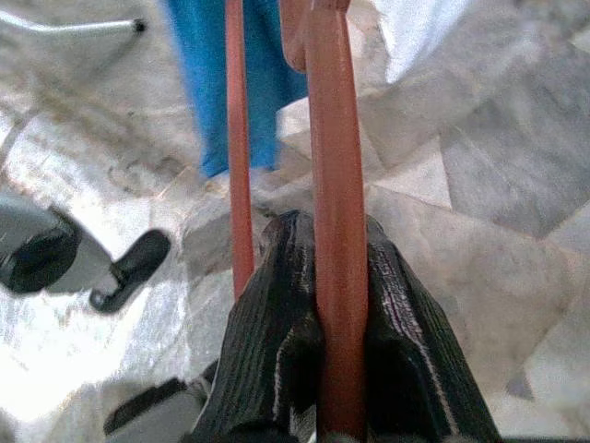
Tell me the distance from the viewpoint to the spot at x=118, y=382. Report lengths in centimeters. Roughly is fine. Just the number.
71

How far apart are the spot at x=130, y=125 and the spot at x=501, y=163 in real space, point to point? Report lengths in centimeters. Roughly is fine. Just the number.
82

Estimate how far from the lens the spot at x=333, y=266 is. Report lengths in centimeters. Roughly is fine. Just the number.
6

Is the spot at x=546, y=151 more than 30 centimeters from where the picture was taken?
yes

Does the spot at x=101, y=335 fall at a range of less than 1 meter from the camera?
yes

